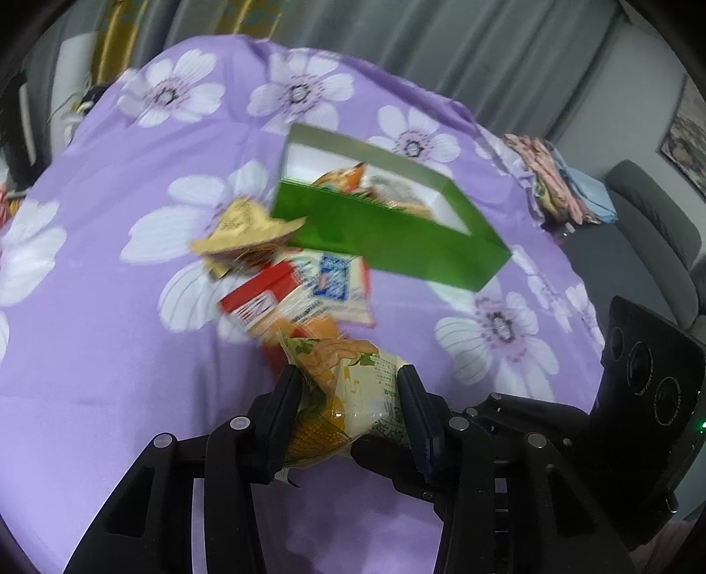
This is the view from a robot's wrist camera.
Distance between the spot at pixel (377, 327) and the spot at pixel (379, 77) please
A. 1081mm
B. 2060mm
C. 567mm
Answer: C. 567mm
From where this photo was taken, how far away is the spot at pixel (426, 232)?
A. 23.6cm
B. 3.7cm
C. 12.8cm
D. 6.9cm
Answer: A. 23.6cm
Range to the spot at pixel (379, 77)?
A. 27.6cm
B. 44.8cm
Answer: B. 44.8cm
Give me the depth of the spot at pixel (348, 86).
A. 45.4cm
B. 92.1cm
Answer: A. 45.4cm
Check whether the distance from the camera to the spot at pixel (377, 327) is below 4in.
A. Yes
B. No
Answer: B. No
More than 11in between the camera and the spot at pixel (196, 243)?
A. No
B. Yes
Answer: A. No
